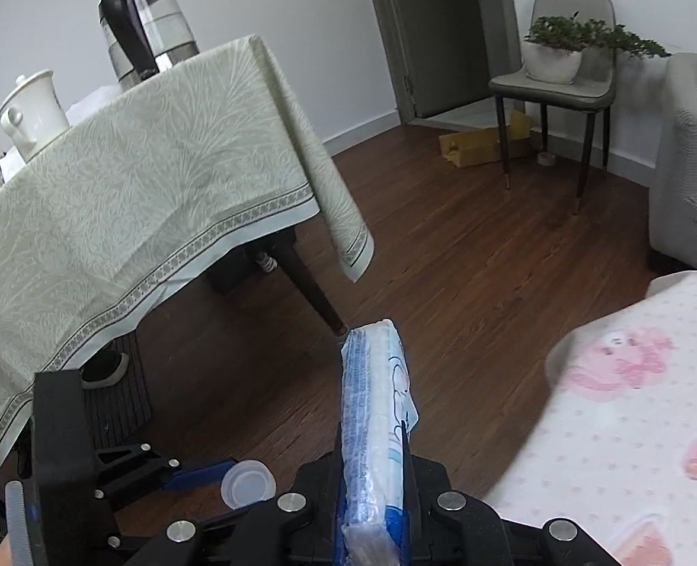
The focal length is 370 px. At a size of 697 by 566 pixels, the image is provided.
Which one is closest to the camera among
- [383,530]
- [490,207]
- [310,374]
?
[383,530]

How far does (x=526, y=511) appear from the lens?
12.0 centimetres

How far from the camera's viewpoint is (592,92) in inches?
33.70

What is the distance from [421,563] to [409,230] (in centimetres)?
120.2

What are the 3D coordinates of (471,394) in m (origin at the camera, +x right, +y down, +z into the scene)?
(0.260, 0.232, 0.714)

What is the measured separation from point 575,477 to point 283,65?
1.964 metres

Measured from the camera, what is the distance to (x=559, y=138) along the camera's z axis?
138.2cm

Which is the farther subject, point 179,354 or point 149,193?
point 179,354

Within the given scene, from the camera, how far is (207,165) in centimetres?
44.3

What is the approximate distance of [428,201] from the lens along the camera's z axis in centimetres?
134.0

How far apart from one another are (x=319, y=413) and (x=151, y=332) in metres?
0.806

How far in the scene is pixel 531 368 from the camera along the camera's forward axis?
2.340ft

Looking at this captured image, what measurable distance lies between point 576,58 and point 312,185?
108.6 cm

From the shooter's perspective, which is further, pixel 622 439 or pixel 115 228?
pixel 115 228

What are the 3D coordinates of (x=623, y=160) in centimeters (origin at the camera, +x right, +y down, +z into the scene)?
(114.0, -57.6, 116.4)

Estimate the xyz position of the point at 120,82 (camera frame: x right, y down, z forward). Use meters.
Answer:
(-0.382, -0.353, 0.456)

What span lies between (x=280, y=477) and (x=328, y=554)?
0.729m

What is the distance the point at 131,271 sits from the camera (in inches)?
16.69

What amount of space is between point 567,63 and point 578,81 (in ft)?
0.365

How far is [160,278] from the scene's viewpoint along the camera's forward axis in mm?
458

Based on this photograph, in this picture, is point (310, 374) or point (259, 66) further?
point (310, 374)

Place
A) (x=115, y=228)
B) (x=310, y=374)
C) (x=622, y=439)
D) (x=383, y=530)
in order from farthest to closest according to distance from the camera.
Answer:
(x=310, y=374), (x=115, y=228), (x=622, y=439), (x=383, y=530)

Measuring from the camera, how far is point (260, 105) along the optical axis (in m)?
0.434
